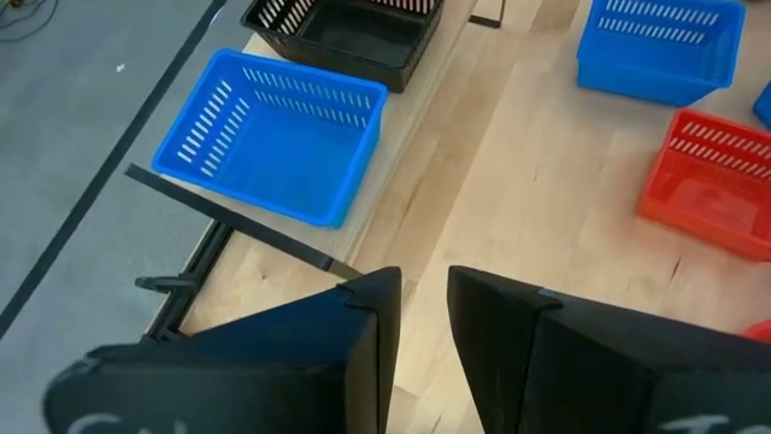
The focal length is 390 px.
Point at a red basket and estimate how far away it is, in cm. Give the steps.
Pixel: (707, 187)
Edge pixels: (702, 237), (740, 124)
Apparent size = √((740 - 702)² + (237 - 124)²) = 119 px
Physical size ≈ 11.8 cm
Distance = focal length · physical size / apparent size = 390 · 11.8 / 119 = 38.7 cm
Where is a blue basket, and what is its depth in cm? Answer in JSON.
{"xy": [271, 140], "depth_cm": 33.3}
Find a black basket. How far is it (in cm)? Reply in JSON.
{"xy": [359, 37], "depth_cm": 39.0}
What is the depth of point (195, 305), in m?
0.458
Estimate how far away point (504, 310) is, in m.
0.075
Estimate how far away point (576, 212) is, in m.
0.432
